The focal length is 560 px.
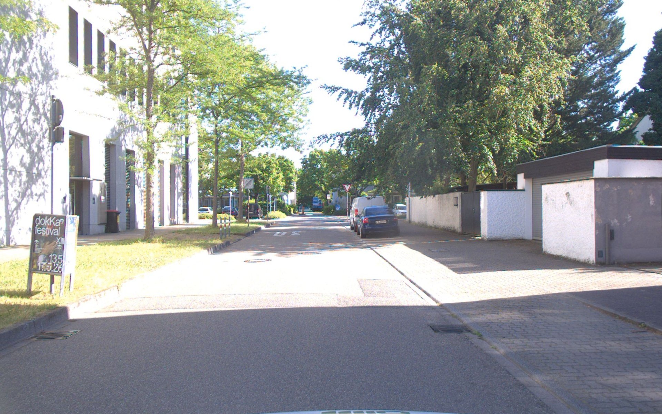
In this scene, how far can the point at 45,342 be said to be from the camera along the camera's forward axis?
6615mm

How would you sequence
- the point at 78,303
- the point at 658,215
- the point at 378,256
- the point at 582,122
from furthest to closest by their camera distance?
the point at 582,122, the point at 378,256, the point at 658,215, the point at 78,303

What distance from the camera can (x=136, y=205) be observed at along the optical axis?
103 feet

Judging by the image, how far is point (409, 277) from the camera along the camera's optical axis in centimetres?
1226

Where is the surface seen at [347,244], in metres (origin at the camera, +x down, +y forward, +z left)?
(1.53, 22.11, -0.44)

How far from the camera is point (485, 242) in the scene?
20.6m

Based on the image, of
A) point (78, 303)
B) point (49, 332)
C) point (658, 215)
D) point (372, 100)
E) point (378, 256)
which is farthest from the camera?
point (372, 100)

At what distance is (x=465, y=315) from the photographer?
786 cm

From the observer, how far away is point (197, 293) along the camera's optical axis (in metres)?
9.94

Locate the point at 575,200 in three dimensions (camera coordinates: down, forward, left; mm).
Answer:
(-78, 13931, -5985)

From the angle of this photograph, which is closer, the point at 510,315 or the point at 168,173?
the point at 510,315

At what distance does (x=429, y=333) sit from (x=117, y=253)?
11.3 metres

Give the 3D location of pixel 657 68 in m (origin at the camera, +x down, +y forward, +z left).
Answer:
(-6.16, 26.64, -15.36)

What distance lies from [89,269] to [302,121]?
31.9m

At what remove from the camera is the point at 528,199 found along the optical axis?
69.6ft

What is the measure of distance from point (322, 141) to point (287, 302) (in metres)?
15.4

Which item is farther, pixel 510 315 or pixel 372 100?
pixel 372 100

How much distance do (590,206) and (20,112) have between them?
18186mm

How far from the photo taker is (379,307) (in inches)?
338

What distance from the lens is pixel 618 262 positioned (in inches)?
509

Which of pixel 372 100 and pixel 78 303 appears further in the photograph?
pixel 372 100

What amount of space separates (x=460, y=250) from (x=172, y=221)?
26699mm

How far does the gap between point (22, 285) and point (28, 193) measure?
11812mm
